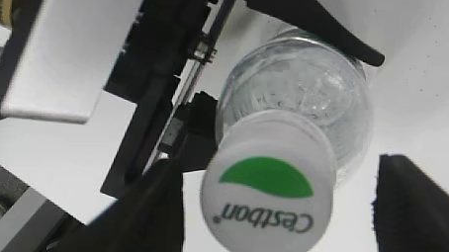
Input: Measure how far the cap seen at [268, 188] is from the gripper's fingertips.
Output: approx 0.014 metres
